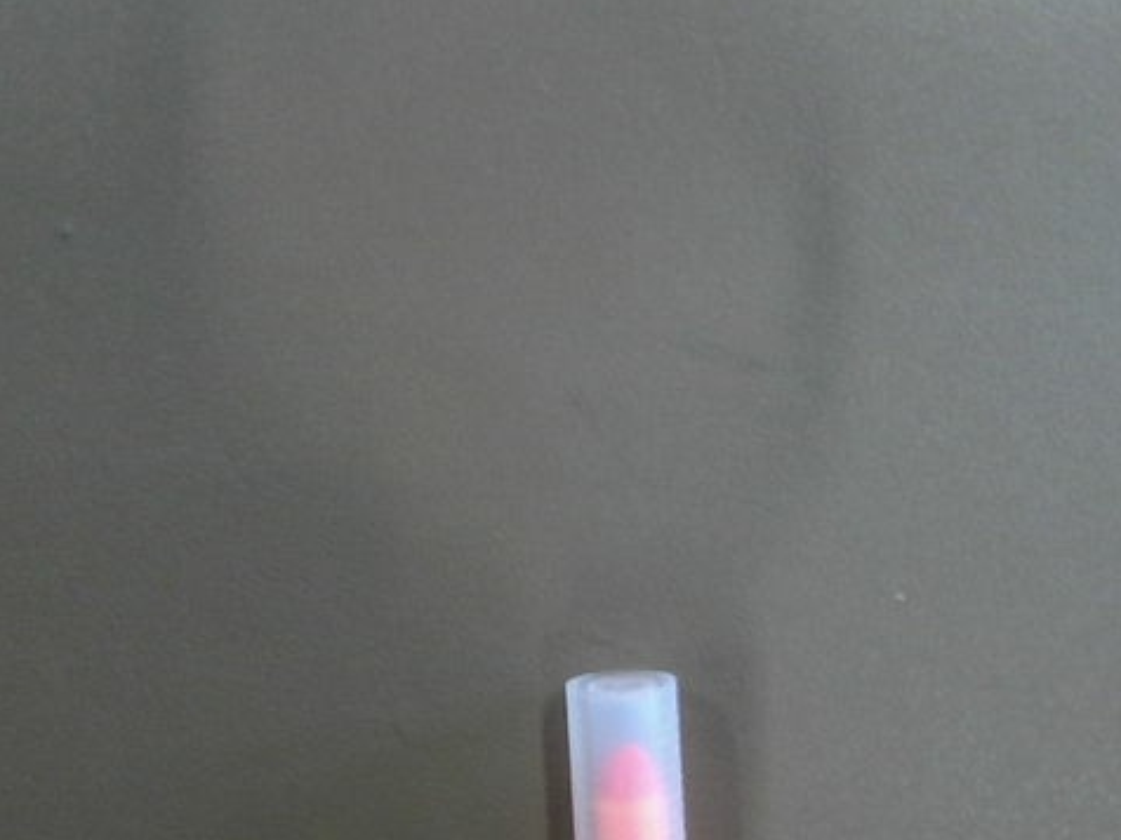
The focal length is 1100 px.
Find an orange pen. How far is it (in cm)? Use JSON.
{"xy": [622, 711], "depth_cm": 15.2}
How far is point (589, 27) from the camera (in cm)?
16.5
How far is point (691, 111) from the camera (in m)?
0.16
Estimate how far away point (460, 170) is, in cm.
16.4
